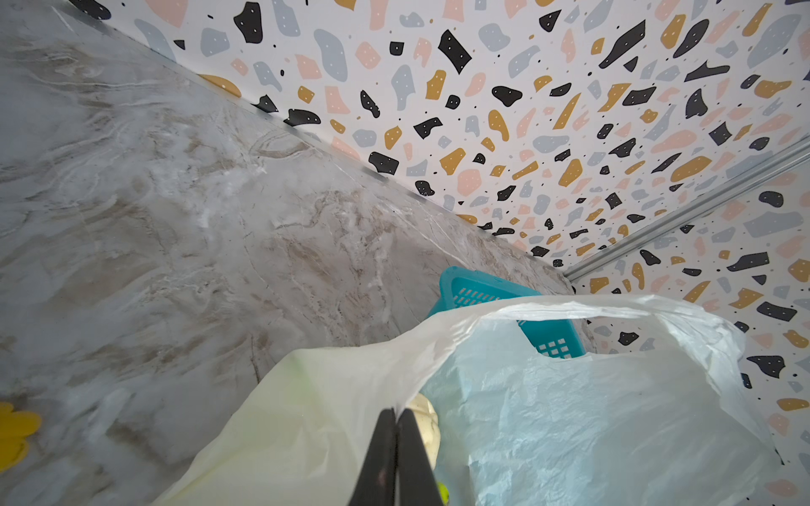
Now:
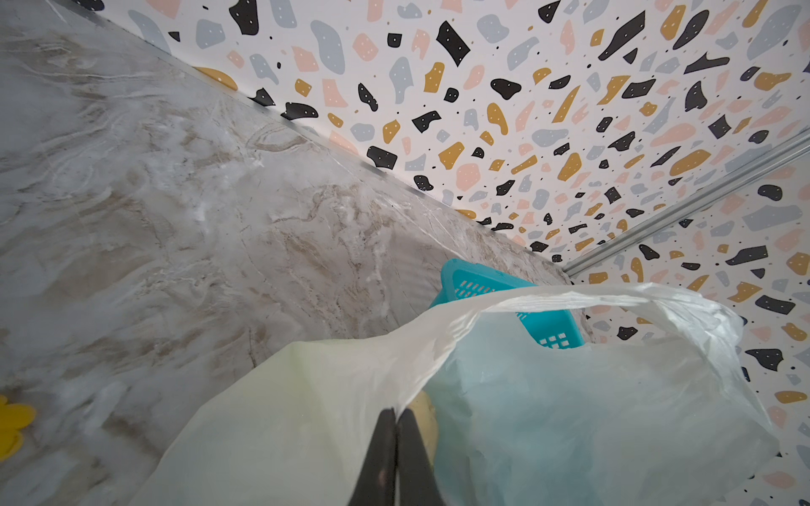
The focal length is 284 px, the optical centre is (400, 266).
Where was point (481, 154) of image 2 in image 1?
[482, 160]
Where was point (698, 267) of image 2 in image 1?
[699, 273]
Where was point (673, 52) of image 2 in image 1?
[673, 61]
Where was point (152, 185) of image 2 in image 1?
[157, 193]
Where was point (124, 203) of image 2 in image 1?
[129, 210]
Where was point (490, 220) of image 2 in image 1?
[491, 225]
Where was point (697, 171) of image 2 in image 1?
[697, 177]
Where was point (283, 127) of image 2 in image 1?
[286, 133]
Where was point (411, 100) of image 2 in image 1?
[413, 107]
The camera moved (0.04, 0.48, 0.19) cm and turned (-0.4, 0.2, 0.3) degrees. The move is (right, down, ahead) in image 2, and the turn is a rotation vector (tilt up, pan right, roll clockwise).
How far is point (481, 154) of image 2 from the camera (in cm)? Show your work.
Match in image 1: (482, 160)
Lens distortion: small
Corrected for the turn = (482, 160) rotated by (0.4, -0.2, -0.3) degrees = (481, 157)
Parallax in y = 157 − 154 = 3 px, too small to triangulate
Estimated depth ≈ 53.5 cm
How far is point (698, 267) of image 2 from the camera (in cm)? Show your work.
Match in image 1: (699, 273)
Lens distortion: small
Corrected for the turn = (699, 273) rotated by (0.4, -0.2, -0.3) degrees = (697, 269)
Parallax in y = 269 − 267 = 2 px, too small to triangulate
Estimated depth ≈ 64.5 cm
